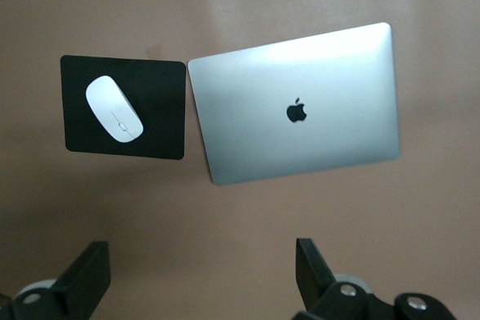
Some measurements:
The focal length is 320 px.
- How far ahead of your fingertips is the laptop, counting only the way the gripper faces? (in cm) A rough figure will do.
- 33 centimeters.
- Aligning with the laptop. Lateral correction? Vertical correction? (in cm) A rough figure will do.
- 13 centimeters right, 6 centimeters up.
